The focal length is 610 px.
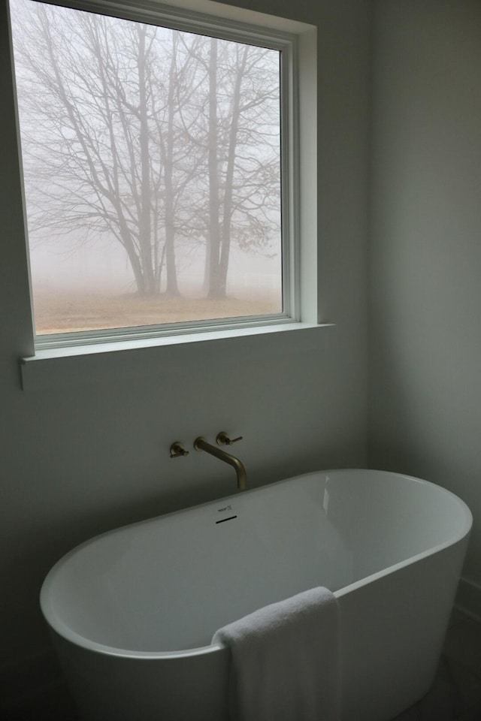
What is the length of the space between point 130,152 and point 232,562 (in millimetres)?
1522

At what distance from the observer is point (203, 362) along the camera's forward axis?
2221mm

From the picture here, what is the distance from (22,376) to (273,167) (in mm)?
1351

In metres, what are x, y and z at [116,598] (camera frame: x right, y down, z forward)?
(-0.39, 0.76, 1.93)

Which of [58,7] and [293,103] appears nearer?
[58,7]

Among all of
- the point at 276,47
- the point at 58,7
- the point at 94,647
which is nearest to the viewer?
the point at 94,647

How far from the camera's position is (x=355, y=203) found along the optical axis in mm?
2602

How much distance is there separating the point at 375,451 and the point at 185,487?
3.19 feet

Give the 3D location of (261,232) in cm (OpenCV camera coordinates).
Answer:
(9, -53, 254)

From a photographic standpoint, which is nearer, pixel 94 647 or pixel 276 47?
pixel 94 647

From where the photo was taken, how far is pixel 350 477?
242 cm

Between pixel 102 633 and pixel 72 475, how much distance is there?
51 cm

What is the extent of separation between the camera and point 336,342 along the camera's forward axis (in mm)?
2637

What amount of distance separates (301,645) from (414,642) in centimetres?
54

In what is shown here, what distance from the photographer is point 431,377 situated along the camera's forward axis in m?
2.47

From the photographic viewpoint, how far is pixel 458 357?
7.73 feet

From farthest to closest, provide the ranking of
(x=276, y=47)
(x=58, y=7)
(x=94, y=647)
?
1. (x=276, y=47)
2. (x=58, y=7)
3. (x=94, y=647)

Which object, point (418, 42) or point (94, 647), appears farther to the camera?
point (418, 42)

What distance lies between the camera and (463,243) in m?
2.27

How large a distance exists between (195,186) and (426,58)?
0.99 m

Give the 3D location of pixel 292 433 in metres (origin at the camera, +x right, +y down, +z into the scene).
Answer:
(0.22, 0.31, 2.56)

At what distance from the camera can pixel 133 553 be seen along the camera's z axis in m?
2.00

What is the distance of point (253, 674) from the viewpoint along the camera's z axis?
1.44m
